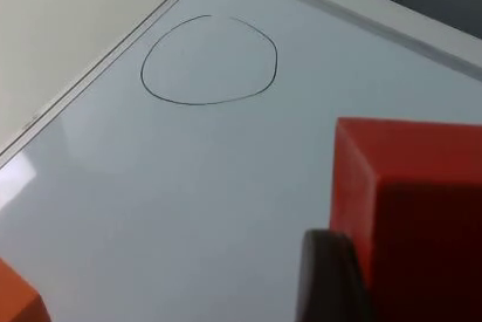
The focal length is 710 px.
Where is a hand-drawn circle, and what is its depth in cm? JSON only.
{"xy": [215, 59], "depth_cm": 71.2}
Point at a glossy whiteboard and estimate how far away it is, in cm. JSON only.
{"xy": [155, 211], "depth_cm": 59.6}
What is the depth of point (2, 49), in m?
0.72
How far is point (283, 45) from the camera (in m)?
0.73
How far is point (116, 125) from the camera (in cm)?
65.5
